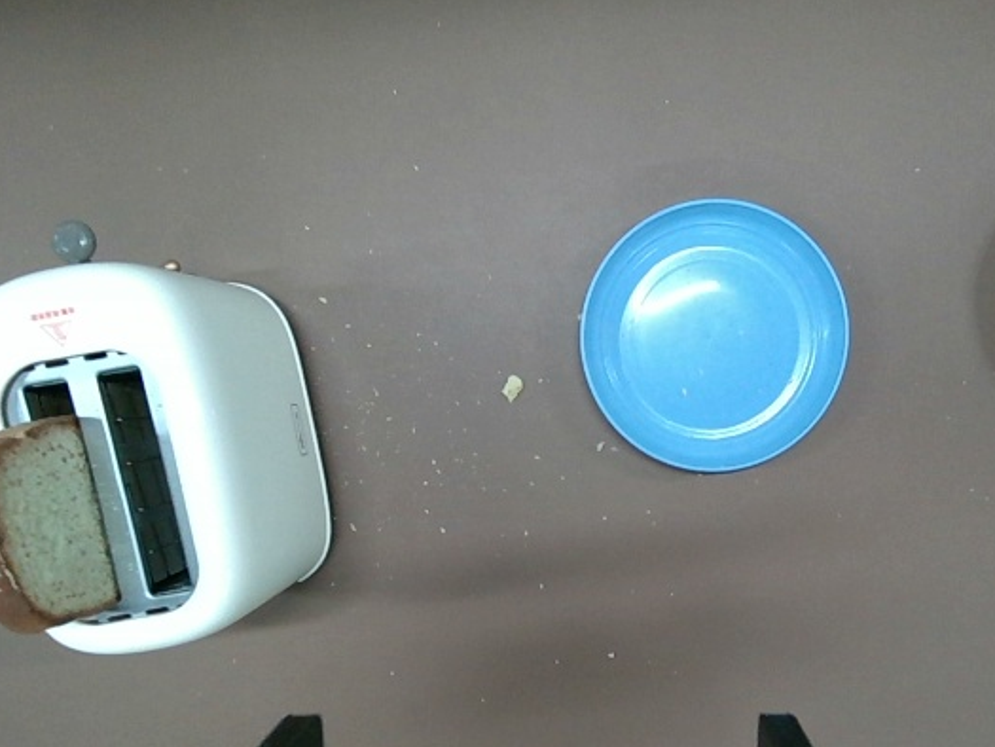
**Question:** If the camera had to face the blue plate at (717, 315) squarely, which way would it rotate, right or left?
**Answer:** right

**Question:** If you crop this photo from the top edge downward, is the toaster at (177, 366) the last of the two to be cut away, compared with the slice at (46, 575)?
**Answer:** no

